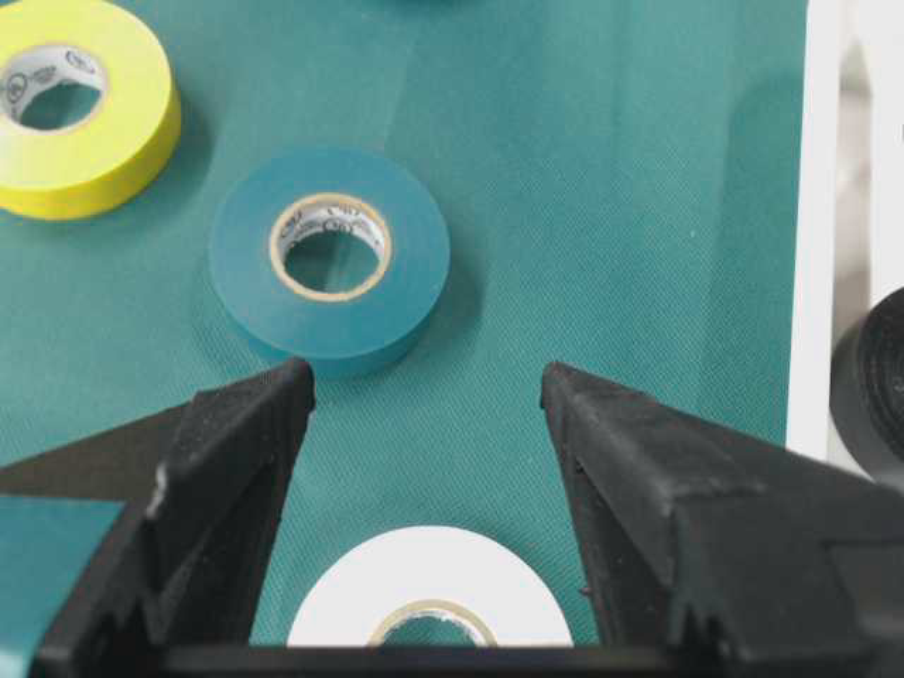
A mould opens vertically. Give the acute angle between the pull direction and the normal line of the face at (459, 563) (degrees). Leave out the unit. 5
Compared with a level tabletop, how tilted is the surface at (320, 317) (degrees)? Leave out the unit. 0
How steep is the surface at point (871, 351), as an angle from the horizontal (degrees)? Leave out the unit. 8
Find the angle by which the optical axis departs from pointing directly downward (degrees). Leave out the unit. 24
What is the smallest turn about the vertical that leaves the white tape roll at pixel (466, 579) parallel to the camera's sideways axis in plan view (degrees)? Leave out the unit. 1
